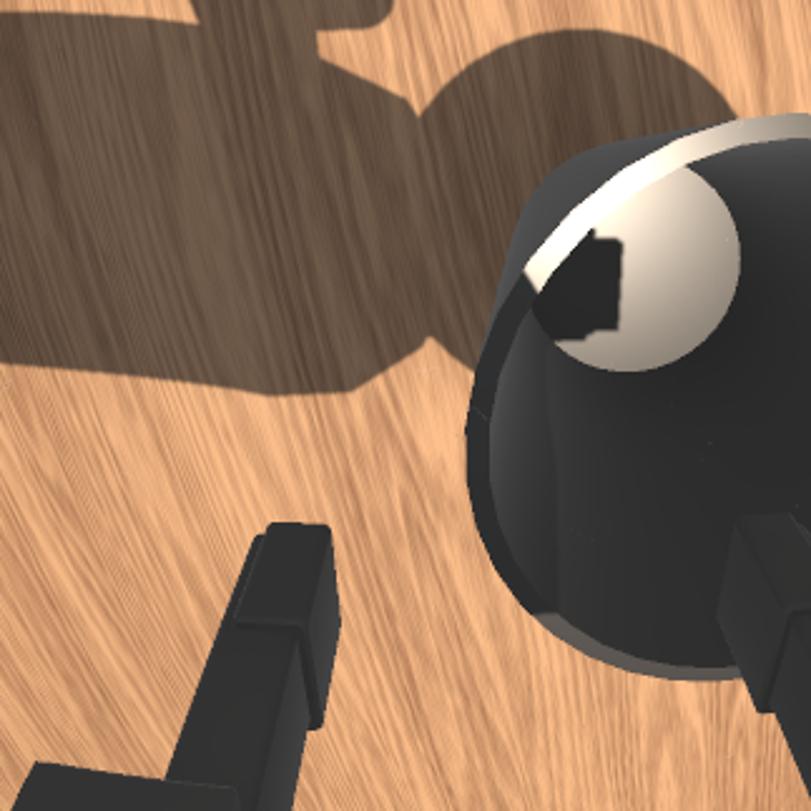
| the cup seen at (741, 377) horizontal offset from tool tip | Right: 5.5 centimeters. |
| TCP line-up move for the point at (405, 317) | Left: 2.3 centimeters; up: 0.4 centimeters. |
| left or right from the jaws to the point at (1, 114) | Left. |
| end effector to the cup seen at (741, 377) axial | 7.6 centimeters. |
